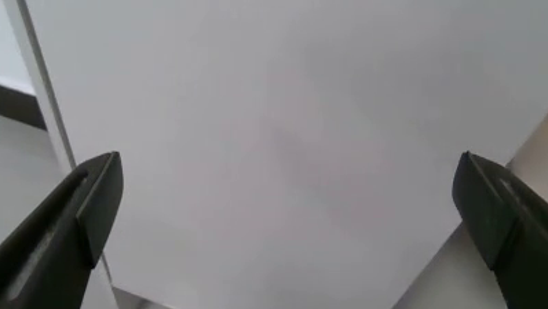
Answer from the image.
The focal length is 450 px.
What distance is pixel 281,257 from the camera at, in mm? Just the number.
365

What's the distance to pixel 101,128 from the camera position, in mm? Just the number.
316

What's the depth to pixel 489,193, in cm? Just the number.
10.8

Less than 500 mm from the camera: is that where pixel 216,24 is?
Yes.

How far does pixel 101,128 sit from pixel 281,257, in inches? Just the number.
6.8

